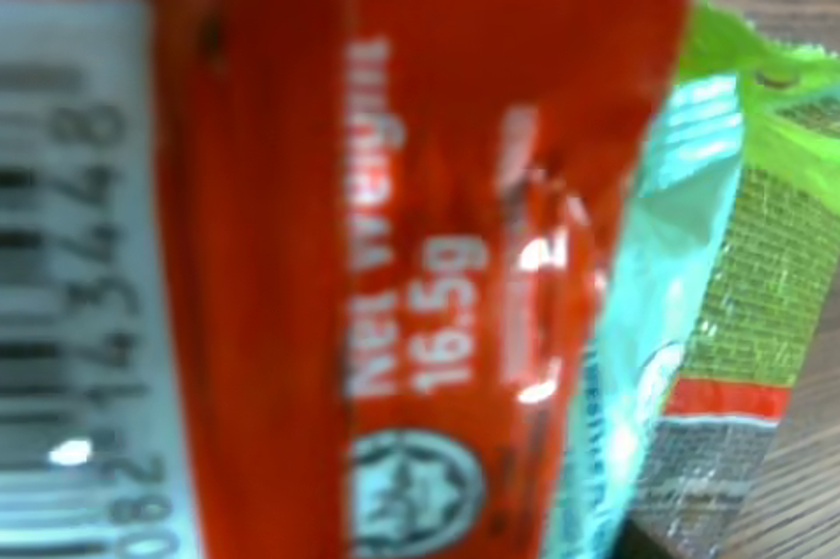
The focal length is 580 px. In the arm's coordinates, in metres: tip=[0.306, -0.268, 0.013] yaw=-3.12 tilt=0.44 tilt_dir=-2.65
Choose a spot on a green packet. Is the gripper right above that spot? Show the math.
Green packet: at (826, 103)
Where the gripper would land: (375, 454)
Gap right in the picture ≈ 0.117 m
Gap up in the picture ≈ 0.073 m
Picture right, in the arm's axes = (cos(yaw), sin(yaw)) = (cos(-3.12), sin(-3.12)) = (-1.000, -0.022)
Picture up, in the arm's axes = (-sin(yaw), cos(yaw)) = (0.022, -1.000)
Move = gap right · picture right + gap up · picture up = 0.117 · (-1.000, -0.022) + 0.073 · (0.022, -1.000) = (-0.115, -0.076) m
Goal = tip + move = (0.306, -0.268) + (-0.115, -0.076) = (0.191, -0.344) m
Distance to move = √((-0.115)² + (-0.076)²) = 0.138 m
Lined up (within 0.02 m)? 0.138 ≥ 0.02, so no
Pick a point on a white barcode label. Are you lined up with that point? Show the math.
White barcode label: at (46, 99)
Where the gripper would land: (375, 454)
Gap right in the picture ≈ -0.048 m
Gap up in the picture ≈ 0.067 m
Picture right, in the arm's axes = (cos(yaw), sin(yaw)) = (cos(-3.12), sin(-3.12)) = (-1.000, -0.022)
Picture up, in the arm's axes = (-sin(yaw), cos(yaw)) = (0.022, -1.000)
Move = gap right · picture right + gap up · picture up = -0.048 · (-1.000, -0.022) + 0.067 · (0.022, -1.000) = (0.049, -0.066) m
Goal = tip + move = (0.306, -0.268) + (0.049, -0.066) = (0.355, -0.334) m
Distance to move = √(0.049² + (-0.066)²) = 0.082 m
Lined up (within 0.02 m)? 0.082 ≥ 0.02, so no
